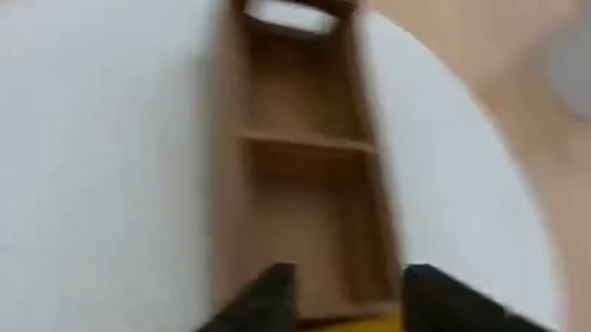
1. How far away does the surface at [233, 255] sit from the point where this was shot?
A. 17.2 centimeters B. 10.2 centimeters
A
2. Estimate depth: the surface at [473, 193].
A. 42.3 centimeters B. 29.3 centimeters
B
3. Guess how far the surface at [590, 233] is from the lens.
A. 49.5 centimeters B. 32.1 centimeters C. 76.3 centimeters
B
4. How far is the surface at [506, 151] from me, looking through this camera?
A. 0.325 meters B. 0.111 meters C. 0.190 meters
A
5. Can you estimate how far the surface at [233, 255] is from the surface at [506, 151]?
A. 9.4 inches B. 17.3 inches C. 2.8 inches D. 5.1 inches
A
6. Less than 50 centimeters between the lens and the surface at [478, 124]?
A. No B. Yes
B
